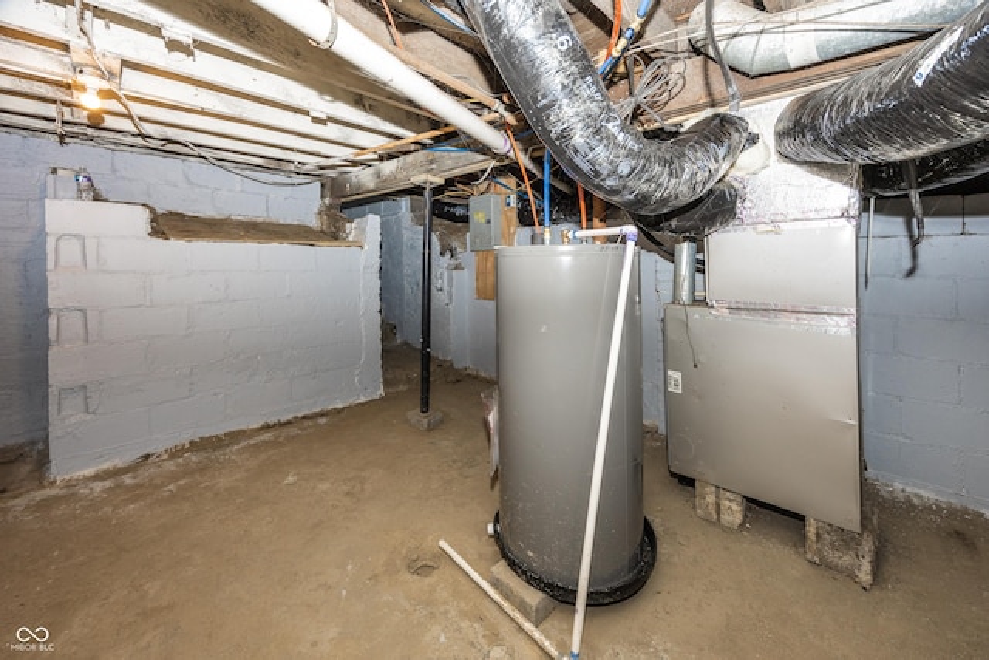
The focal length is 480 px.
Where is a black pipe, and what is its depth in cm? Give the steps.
Pixel: (425, 305)
Edge pixels: (422, 413), (427, 184)
Size in the image = sqrt((427 - 422)**2 + (413 - 184)**2) = 229 px
Real size ~ 172.4 cm
Depth = focal length * real size / size in the image = 480 * 172.4 / 229 = 361.4 cm
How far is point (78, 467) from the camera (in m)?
2.88
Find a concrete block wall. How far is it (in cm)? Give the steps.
Pixel: (197, 333)
Edge pixels: (51, 345), (379, 320)
Size in the image = sqrt((379 - 51)**2 + (345 - 320)**2) = 329 px
Real size ~ 222.6 cm
Depth = focal length * real size / size in the image = 480 * 222.6 / 329 = 324.8 cm
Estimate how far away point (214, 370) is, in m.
3.38
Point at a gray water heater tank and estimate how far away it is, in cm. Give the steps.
Pixel: (569, 421)
Edge pixels: (557, 248), (591, 603)
Size in the image = sqrt((591 - 557)**2 + (603 - 248)**2) = 357 px
Real size ~ 141.7 cm
Depth = focal length * real size / size in the image = 480 * 141.7 / 357 = 190.5 cm
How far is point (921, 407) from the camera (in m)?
2.52
